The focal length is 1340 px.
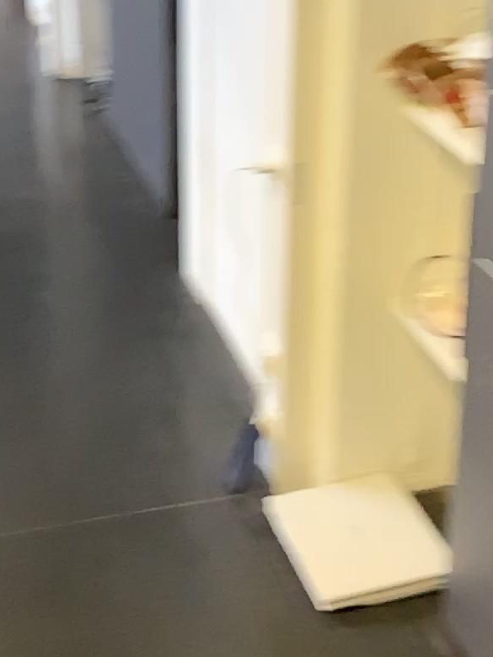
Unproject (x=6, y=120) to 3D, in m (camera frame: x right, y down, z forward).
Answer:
(-0.89, -0.77, 4.94)

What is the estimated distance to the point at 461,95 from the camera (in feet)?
7.61

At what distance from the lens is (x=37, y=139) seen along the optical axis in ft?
15.7

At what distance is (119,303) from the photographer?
11.8 feet

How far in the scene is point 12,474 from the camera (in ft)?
9.40

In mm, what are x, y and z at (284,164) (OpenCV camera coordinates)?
(71, -312, 2538)

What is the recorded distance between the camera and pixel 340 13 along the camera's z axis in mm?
2335

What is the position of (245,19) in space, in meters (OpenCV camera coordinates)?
(0.00, -0.68, 2.92)

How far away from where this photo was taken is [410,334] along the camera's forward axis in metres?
2.62

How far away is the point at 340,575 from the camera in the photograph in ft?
8.25

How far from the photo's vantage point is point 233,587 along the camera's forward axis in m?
2.54

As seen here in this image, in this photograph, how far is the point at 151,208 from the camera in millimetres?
4194
